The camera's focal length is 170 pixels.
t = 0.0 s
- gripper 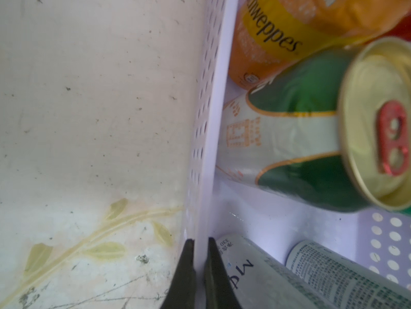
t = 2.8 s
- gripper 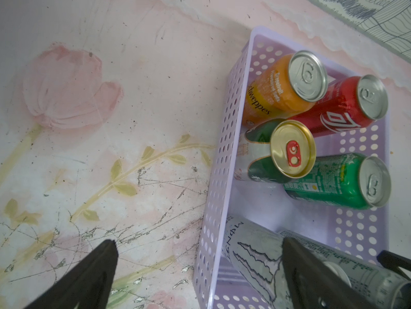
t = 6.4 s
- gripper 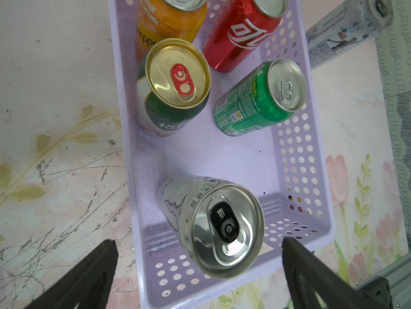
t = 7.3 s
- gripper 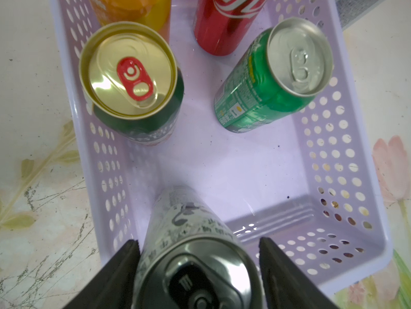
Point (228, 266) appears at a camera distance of 8 cm.
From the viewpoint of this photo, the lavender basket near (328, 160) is 22 cm away.
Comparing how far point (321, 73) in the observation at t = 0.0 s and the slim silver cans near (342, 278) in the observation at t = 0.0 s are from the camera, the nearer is point (321, 73) in the observation at t = 0.0 s.
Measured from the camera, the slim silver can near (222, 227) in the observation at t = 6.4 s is 11 cm away.
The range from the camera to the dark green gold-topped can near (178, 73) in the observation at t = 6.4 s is 14 cm.
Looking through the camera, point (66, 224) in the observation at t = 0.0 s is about 12 cm away.
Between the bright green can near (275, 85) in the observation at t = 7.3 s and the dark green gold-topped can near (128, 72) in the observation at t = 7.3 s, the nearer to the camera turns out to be the dark green gold-topped can.
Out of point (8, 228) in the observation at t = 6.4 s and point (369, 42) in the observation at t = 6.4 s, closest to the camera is point (8, 228) in the observation at t = 6.4 s.
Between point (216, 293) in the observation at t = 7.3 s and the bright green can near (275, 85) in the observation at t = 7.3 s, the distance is 12 cm.
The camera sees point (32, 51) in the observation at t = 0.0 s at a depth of 11 cm.
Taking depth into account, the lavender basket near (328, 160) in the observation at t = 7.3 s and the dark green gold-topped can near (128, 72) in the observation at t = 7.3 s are 23 cm apart.
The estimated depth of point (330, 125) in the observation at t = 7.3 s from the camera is 20 cm.
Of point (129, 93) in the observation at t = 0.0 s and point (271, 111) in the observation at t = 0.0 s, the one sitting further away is point (129, 93) in the observation at t = 0.0 s.
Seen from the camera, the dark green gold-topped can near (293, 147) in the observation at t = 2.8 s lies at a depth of 17 cm.
